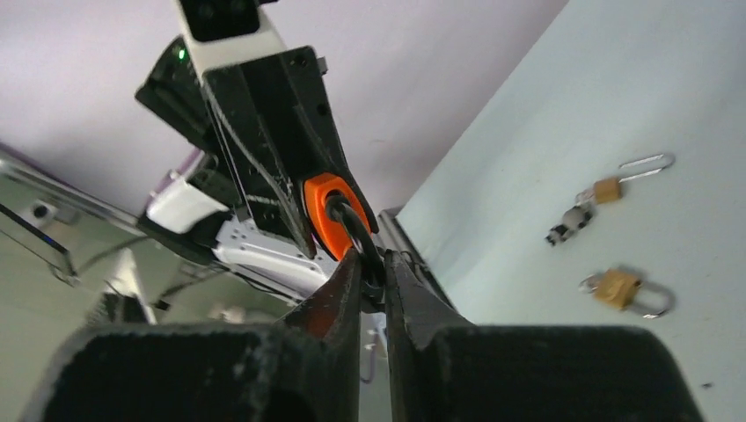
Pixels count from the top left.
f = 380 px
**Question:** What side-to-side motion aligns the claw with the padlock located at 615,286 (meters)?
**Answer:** 0.242 m to the right

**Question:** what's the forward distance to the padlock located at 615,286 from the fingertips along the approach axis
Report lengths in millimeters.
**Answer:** roughly 101 mm

